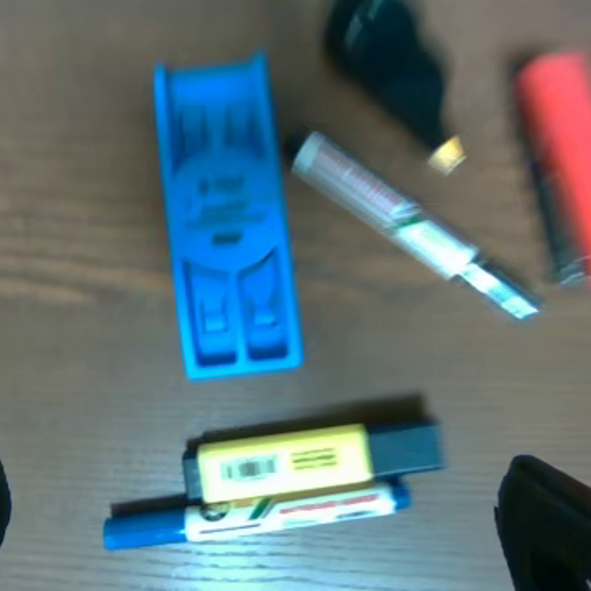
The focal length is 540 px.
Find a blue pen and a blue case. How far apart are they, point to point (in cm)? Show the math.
Blue pen: pixel (229, 519), depth ≈ 23.8 cm
Blue case: pixel (217, 137), depth ≈ 24.9 cm
Difference in the image plane ≈ 17.4 cm
Depth difference = 24.9 − 23.8 = 1.1 cm
Total distance = √(difference in the image plane² + depth difference²) = √(17.4² + 1.1²) = 17.4 cm
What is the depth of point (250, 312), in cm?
24.2
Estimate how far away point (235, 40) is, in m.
0.268
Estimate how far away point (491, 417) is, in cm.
25.0
